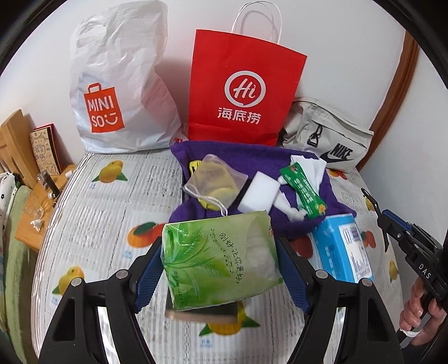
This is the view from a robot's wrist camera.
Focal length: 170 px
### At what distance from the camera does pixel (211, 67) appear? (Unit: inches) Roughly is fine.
~11 inches

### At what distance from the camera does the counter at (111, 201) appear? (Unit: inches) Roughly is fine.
~11 inches

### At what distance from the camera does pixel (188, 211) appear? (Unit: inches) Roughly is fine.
~10 inches

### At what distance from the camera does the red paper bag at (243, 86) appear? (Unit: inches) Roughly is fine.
~12 inches

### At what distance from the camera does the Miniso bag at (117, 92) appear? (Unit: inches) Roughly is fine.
~8 inches

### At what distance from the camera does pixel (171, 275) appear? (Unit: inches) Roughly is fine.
~3 inches

